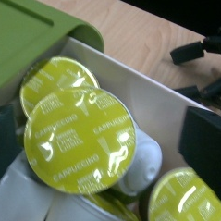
Looking at the spot at 105,75 and the spot at 117,127, the camera sits closer to the spot at 117,127.
The 3D distance between the spot at 27,24 and the capsule marked Cappuccino at 79,139 comes to 8.0 centimeters.
In this image, the depth of the capsule marked Cappuccino at 79,139 is roughly 9.2 centimeters.
The depth gap between the spot at 23,174 and the farther spot at 27,24 is 3.4 centimeters.
The spot at 61,155 is at a depth of 8.8 centimeters.
Relative to the camera, the spot at 119,210 sits at a depth of 10.9 centimeters.
